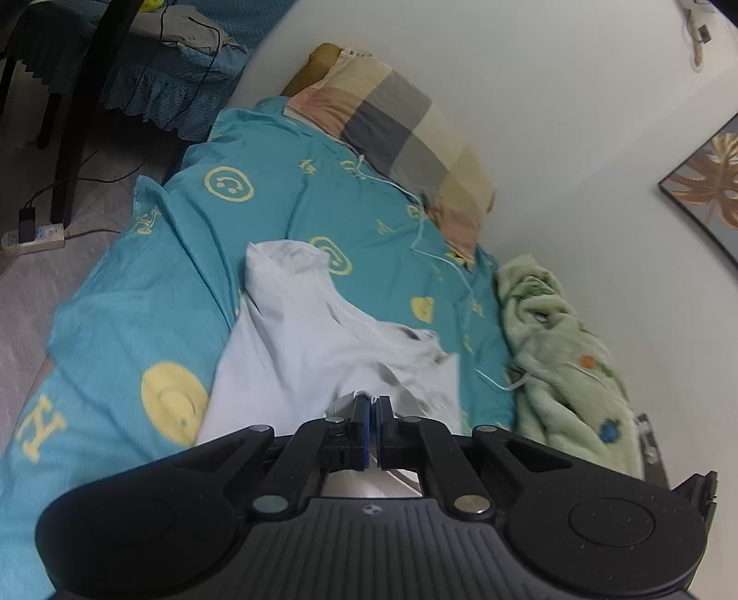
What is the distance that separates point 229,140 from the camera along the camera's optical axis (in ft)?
1.606

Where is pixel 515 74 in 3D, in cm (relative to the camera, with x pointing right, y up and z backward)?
(49.9, 87.0, -89.5)

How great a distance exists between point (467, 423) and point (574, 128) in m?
1.239

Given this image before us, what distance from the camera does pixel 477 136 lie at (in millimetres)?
1086

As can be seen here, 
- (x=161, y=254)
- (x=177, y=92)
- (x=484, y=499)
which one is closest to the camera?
(x=484, y=499)

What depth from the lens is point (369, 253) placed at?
0.570 metres

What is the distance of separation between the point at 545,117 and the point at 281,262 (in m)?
1.222

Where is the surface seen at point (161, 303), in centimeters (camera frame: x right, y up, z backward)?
(-18.8, 1.8, -26.5)

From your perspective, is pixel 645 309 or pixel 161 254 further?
pixel 645 309

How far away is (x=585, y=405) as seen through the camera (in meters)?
0.549

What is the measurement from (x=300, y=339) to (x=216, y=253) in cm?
13.1

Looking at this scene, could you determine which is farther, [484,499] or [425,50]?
[425,50]

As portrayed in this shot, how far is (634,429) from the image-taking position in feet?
1.720

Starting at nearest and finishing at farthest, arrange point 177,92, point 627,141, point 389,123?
1. point 177,92
2. point 389,123
3. point 627,141

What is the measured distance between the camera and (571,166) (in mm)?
1151

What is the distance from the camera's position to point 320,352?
13.80 inches

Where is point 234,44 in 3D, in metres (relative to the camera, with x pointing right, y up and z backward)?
(-0.386, 0.777, -0.665)

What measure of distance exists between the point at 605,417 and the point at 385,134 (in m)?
0.851

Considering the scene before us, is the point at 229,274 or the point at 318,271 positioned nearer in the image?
the point at 229,274

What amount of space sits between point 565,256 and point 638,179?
476 mm

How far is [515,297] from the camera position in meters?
0.906

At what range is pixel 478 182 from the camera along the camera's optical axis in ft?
3.410

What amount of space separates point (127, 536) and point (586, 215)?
59.28 inches
